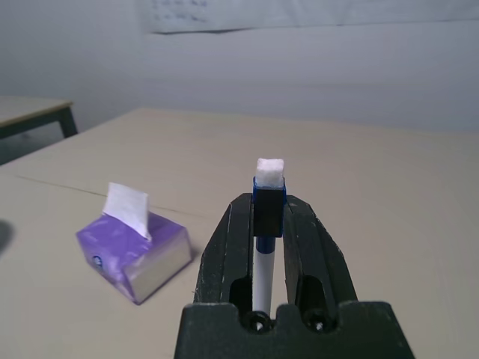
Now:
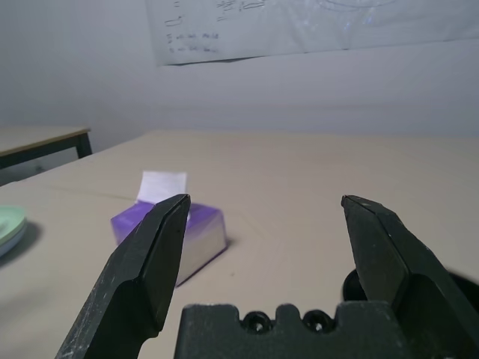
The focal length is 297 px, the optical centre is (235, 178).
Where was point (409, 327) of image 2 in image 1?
on the gripper
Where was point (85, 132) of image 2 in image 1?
[67, 105]
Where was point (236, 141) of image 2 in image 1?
[221, 125]
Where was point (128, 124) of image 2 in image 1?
[114, 95]
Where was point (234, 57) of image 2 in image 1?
[223, 28]
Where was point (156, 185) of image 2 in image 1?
[122, 198]
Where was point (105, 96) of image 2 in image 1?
[89, 64]
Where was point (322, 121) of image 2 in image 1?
[312, 100]
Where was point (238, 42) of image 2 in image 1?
[227, 11]
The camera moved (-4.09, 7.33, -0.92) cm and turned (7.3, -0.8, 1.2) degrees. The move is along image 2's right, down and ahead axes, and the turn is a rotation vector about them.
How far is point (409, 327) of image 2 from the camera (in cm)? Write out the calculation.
Match in image 1: it moves with the camera, so can't triangulate
Estimated depth ≈ 7.9 cm
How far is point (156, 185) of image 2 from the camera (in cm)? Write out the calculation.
Match in image 1: (122, 198)
Lens distortion: small
Without the rotation = (122, 198) rotated by (-7.3, 0.8, -1.2) degrees = (126, 239)
Disparity in y = 239 - 185 = 54 px
Pixels from centre = 239 - 178 = 61 px
Depth = (focal length * move down - pixels from centre * move ahead) / disparity = (297 * 7.33 - 61 * (-0.92)) / 54 = (2177.01 - (-56.12)) / 54 = 2233.13 / 54 = 41.4 cm
